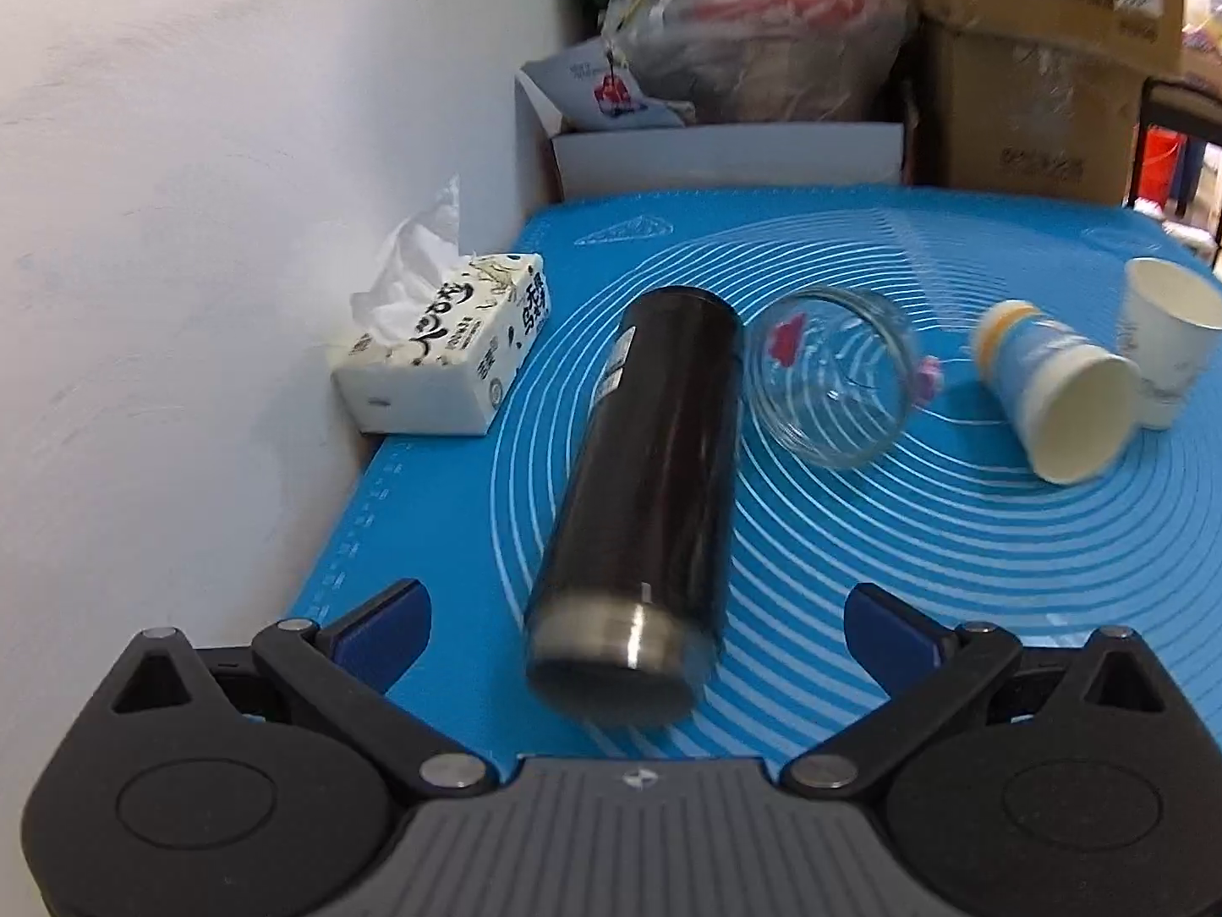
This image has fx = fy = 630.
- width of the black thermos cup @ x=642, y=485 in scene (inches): 2.3
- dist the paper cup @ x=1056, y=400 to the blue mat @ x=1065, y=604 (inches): 3.4
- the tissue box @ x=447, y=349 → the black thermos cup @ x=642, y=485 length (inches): 6.0
